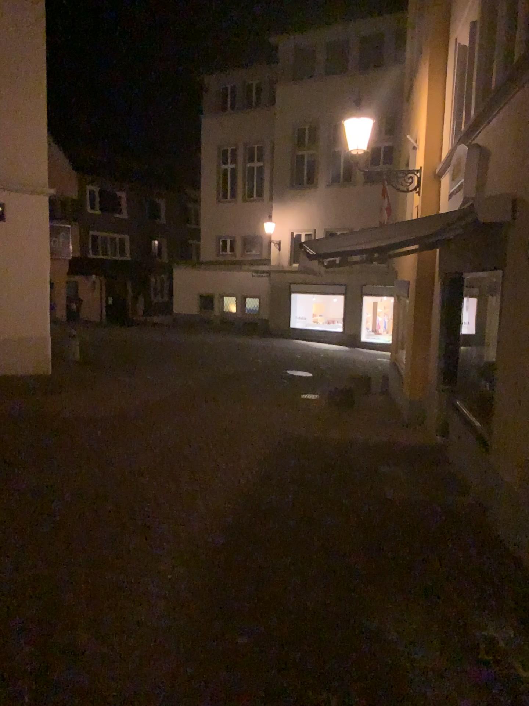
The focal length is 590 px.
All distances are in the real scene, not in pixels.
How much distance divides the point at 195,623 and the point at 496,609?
1.64 metres

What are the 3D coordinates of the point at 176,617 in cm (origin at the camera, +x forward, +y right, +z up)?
(309, -46, -143)

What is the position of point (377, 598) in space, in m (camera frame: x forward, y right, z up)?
(3.35, 0.65, -1.44)

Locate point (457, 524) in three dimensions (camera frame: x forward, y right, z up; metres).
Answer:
(4.53, 1.49, -1.37)

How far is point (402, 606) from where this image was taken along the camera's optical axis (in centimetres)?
326

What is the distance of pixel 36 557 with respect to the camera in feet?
11.8

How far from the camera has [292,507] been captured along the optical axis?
488cm

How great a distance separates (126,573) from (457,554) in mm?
2176

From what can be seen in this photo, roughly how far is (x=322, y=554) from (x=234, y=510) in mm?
1022

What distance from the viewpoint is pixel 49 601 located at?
312cm

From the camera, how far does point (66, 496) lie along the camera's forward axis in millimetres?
4621

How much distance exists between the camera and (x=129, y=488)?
16.3ft

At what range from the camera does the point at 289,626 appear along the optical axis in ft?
9.97

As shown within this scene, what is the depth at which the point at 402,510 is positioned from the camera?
190 inches

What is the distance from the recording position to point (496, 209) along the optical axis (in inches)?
180
